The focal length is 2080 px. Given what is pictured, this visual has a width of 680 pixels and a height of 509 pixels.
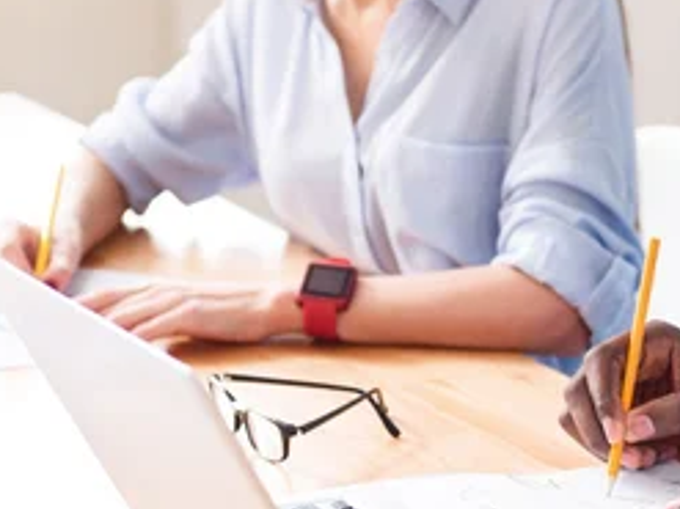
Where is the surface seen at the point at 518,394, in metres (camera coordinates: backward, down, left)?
(-1.65, 0.11, -0.14)

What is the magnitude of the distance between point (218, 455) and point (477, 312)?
0.69m

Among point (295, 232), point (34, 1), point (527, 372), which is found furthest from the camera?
point (34, 1)

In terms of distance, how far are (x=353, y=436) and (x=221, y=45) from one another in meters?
0.76

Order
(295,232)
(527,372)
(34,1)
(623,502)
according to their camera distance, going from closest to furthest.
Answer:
(623,502) < (527,372) < (295,232) < (34,1)

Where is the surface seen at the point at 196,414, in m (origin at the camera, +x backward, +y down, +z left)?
(-1.10, 0.08, 0.08)

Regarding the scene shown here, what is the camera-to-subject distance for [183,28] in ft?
12.6

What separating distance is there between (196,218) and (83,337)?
97 cm

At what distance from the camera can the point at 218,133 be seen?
2.20m

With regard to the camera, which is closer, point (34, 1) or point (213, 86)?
point (213, 86)

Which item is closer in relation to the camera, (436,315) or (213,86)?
(436,315)

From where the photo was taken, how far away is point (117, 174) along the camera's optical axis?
2.13 metres

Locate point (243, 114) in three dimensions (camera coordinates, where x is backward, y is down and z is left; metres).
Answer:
(-2.20, -0.15, 0.10)

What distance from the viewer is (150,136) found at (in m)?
2.15

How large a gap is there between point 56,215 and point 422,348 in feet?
1.39

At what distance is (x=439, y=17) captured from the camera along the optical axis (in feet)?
6.59

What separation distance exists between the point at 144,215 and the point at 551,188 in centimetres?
49

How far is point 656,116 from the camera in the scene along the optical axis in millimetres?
3942

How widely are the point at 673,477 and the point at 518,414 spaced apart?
181 mm

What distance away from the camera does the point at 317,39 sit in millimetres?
2091

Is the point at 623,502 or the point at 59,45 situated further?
the point at 59,45

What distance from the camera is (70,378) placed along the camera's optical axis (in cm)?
130

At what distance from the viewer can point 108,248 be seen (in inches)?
80.9
